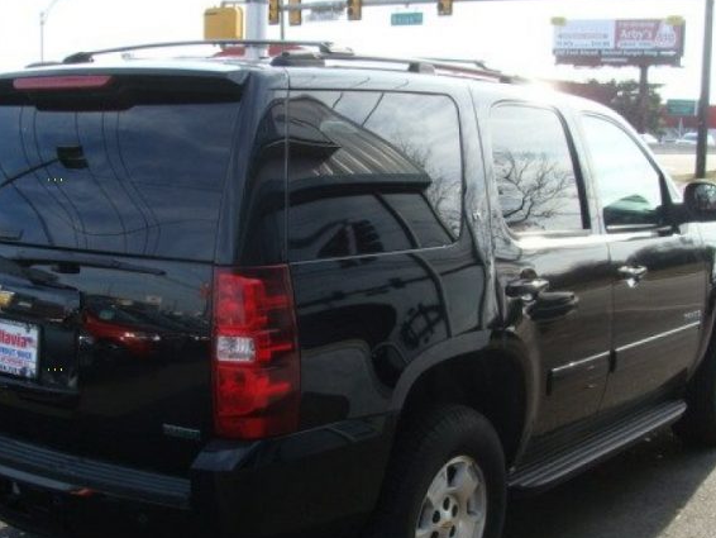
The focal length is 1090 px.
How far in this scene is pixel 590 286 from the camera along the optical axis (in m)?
4.36

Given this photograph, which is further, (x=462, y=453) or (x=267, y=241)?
(x=462, y=453)

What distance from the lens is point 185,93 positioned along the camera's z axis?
10.5ft

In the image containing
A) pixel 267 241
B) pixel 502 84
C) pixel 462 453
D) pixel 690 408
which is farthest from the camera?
pixel 690 408

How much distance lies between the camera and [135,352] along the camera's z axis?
307 centimetres

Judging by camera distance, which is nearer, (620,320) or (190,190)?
(190,190)

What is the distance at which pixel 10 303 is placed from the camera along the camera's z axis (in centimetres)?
327

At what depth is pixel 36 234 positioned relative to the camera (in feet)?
10.7

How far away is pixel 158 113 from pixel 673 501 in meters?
3.14

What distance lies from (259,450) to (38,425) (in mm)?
809

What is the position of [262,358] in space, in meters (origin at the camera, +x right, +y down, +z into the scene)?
(-0.26, 0.24, 2.94)

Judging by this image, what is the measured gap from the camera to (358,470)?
125 inches

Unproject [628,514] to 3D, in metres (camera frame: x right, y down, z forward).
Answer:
(1.20, 1.09, 4.87)

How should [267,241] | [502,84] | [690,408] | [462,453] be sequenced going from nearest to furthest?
[267,241] < [462,453] < [502,84] < [690,408]

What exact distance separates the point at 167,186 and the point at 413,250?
823 mm

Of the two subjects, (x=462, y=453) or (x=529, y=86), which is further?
(x=529, y=86)

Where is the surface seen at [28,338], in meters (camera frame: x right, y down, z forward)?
(-1.00, 0.21, 3.25)

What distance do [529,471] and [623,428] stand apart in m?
0.85

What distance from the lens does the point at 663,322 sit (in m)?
5.00

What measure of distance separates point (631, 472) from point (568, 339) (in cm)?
159

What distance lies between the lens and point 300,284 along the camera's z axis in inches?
120

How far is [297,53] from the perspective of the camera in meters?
3.56

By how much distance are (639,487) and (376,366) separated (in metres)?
2.51
